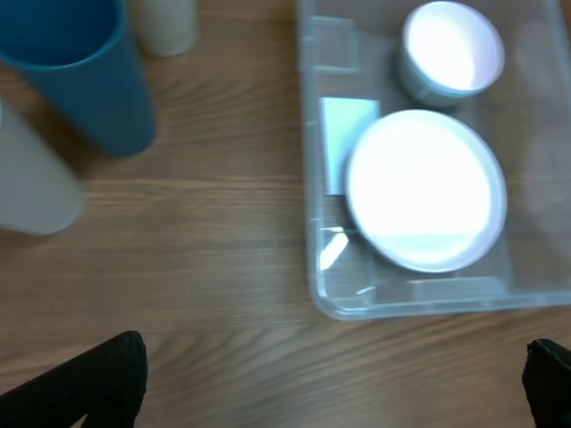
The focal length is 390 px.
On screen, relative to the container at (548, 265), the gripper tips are lower.
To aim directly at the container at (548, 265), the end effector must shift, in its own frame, down.
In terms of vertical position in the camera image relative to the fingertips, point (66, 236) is further up.
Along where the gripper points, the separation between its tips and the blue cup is 28cm.
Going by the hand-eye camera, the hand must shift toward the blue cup up.
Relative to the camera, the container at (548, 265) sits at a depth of 41cm.
